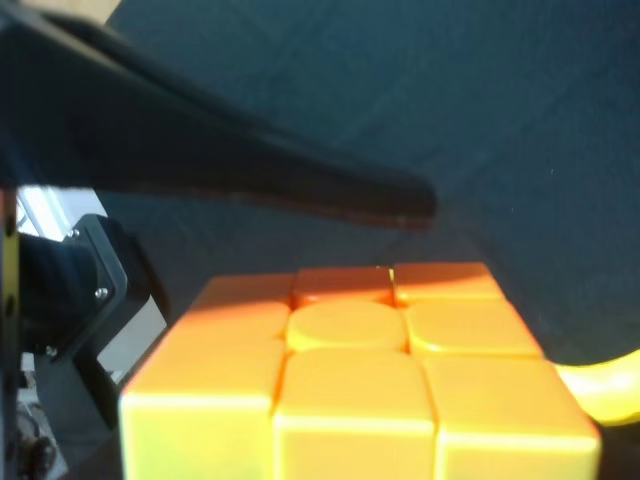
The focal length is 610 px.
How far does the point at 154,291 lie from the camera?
1.543ft

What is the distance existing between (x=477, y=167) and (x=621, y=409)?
0.158 metres

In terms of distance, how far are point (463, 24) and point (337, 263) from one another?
0.176 metres

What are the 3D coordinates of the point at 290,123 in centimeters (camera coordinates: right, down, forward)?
(-2.3, -8.6, 44.6)

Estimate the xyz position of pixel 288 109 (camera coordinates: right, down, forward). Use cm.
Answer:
(-2.5, -9.7, 44.8)

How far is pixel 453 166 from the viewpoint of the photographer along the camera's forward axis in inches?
15.22

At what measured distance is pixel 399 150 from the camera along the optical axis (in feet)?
1.322

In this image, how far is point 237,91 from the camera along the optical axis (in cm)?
47.6

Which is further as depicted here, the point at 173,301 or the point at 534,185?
the point at 173,301

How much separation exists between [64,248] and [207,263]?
0.100m

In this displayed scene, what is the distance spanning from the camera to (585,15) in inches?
14.40

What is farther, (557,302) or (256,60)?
(256,60)

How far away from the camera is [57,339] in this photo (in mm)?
442

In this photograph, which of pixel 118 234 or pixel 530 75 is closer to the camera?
pixel 530 75

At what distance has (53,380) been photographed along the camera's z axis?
44.6 centimetres

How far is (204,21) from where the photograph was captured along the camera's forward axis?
516 millimetres

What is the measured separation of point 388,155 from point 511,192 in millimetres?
83
